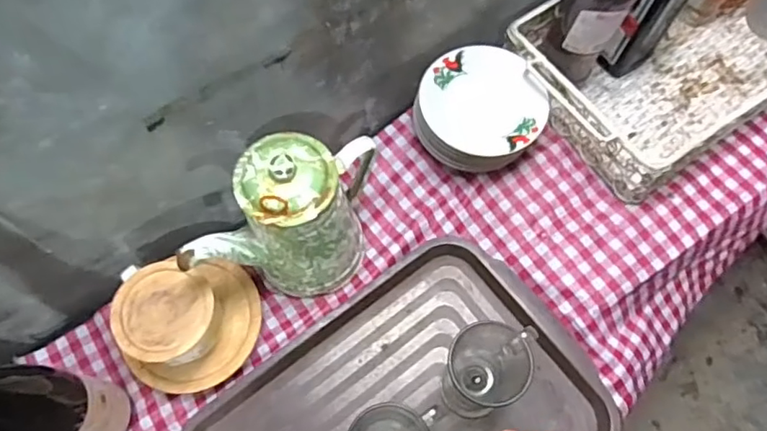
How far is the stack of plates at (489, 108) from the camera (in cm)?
68.3
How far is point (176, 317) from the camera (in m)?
0.55
